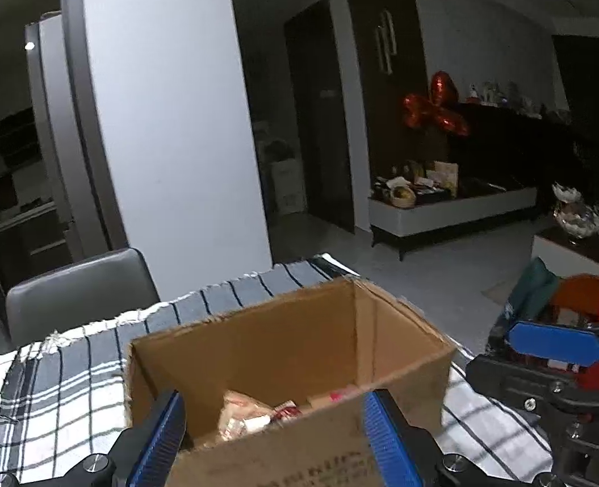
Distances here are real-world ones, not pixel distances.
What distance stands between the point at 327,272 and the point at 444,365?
48.7 centimetres

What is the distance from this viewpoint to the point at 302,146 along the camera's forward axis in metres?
3.520

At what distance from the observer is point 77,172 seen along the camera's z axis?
1243mm

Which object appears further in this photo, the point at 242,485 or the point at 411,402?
the point at 411,402

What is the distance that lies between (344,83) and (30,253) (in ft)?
10.388

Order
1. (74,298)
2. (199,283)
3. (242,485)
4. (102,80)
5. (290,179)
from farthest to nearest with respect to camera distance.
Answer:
(290,179) → (199,283) → (102,80) → (74,298) → (242,485)

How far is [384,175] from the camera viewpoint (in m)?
2.613

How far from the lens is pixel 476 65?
2.686m

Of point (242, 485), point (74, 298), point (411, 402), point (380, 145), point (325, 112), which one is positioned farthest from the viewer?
point (325, 112)

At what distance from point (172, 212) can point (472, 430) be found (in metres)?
1.303

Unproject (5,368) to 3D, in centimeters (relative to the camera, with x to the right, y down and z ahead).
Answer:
(-58.2, 21.8, 47.4)

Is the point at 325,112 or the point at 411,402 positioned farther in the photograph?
the point at 325,112

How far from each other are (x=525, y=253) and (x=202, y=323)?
280.9 centimetres

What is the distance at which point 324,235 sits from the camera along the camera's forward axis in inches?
120.50

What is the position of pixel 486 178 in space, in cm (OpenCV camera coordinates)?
(169.5, -65.5, 282.6)

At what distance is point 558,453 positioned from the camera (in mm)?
72

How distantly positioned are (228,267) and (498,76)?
3258 mm

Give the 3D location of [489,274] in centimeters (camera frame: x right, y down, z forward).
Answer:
(128.7, 16.1, 211.5)

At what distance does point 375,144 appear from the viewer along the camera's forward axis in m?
2.515

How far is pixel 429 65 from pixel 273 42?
66.86 inches

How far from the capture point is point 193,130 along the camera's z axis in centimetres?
129.6

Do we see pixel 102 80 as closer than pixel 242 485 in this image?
No

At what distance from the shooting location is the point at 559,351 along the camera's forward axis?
134 mm
